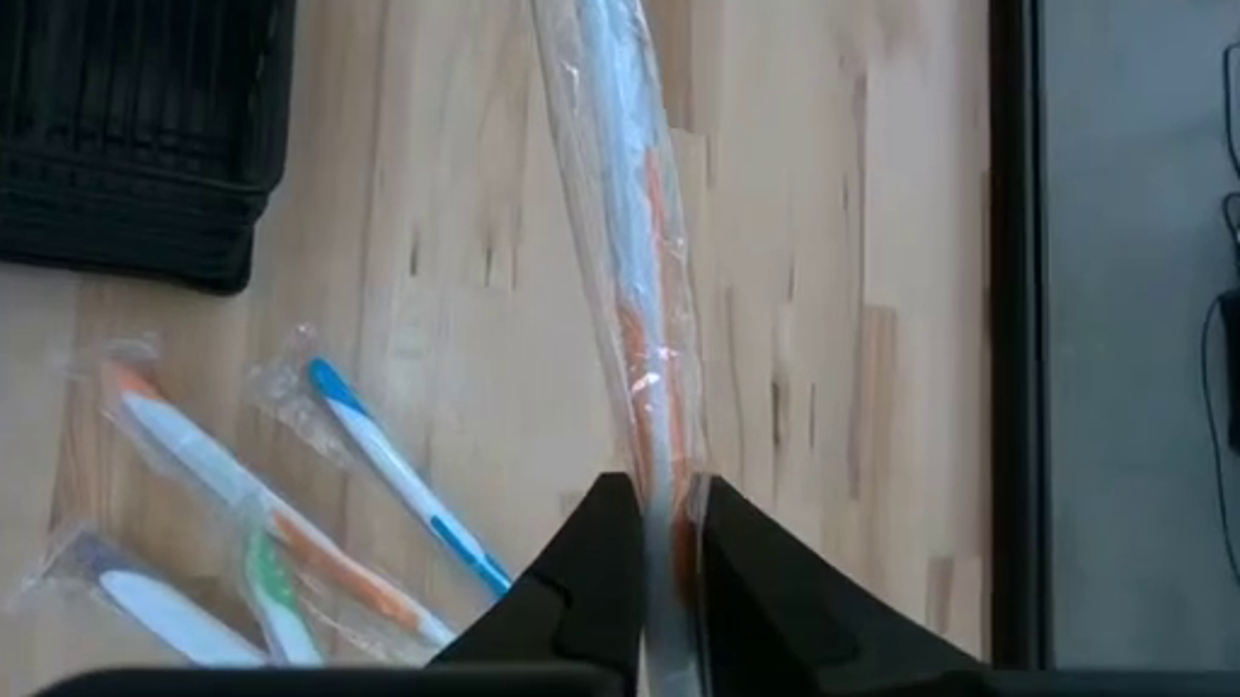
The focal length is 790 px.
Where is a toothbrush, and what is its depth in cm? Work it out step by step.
Pixel: (158, 422)
Endpoints: (101, 381), (406, 628)
Span in the image = √((406 − 101)² + (628 − 381)²) = 392 px
Physical span ≈ 11.7 cm
Depth = focal length × physical span ÷ span in the image = 790 × 11.7 ÷ 392 = 23.6 cm
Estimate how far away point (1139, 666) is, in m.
2.038
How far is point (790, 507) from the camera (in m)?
0.338
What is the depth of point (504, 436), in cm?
27.6
